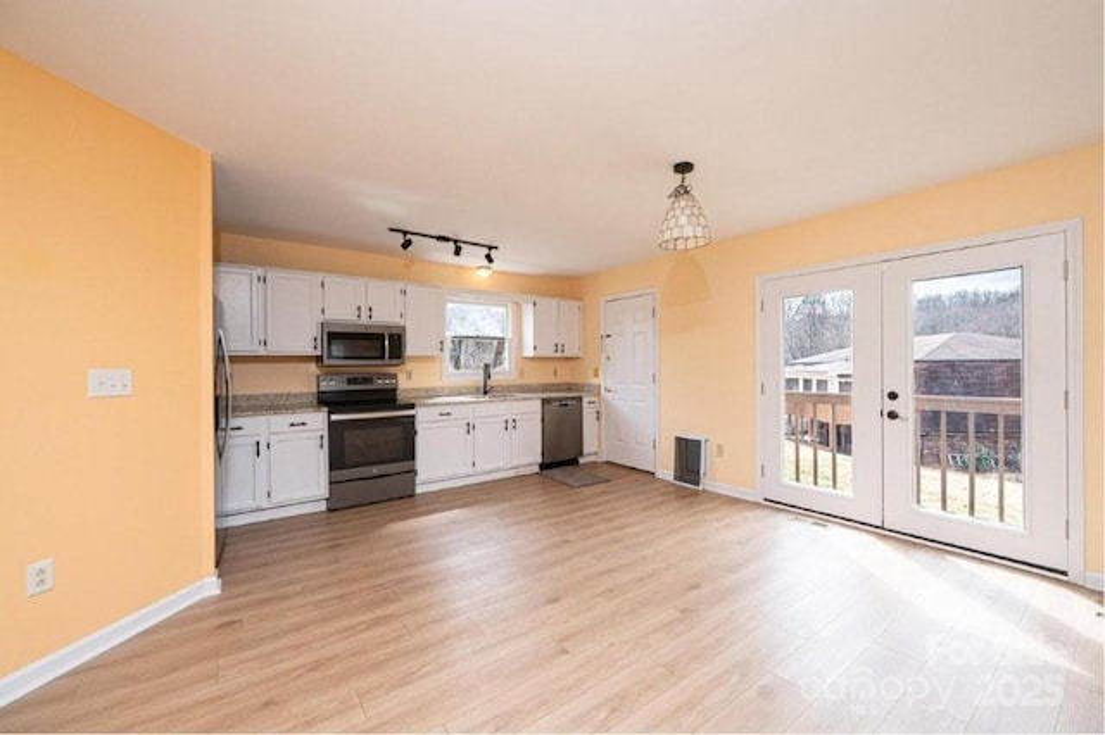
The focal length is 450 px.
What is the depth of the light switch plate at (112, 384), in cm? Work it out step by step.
Endpoints: (87, 383), (133, 382)
True span ~ 21.8 cm
Span in pixels = sqrt((133 - 87)**2 + (383 - 382)**2) = 46 px
Depth = focal length * true span / span in pixels = 450 * 21.8 / 46 = 213.3 cm
